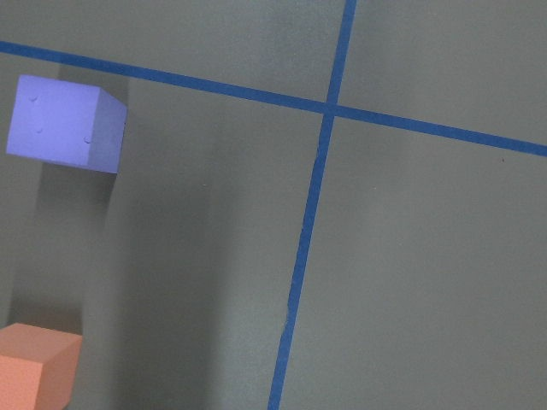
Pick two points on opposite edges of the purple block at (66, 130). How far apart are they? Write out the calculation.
Actual size ≈ 6.2 cm
Opposite edges: (61, 164), (75, 82)
Apparent size = √((75 − 61)² + (164 − 82)²) = 83 px
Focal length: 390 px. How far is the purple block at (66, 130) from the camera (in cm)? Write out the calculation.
Depth = focal length × actual size ÷ apparent size = 390 × 6.2 ÷ 83 = 29.1 cm
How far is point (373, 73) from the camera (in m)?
0.363
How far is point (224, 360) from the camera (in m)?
0.356
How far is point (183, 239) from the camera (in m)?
0.356
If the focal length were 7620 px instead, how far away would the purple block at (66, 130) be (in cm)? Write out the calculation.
Depth = focal length × actual size ÷ apparent size = 7620 × 6.2 ÷ 83 = 569.2 cm
